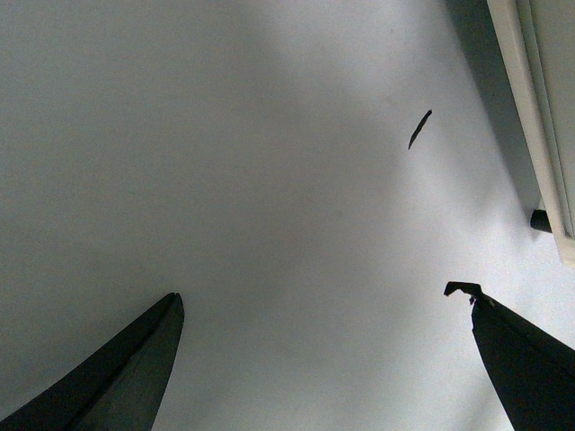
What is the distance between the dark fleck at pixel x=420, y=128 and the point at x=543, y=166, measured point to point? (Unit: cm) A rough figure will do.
9
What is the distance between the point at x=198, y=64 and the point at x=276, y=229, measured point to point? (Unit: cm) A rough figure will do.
6
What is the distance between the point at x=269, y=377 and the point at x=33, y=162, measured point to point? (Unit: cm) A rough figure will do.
10
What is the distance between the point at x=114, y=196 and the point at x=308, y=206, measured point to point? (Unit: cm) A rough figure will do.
6
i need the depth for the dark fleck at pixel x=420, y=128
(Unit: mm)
166
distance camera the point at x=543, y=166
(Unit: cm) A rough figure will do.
20
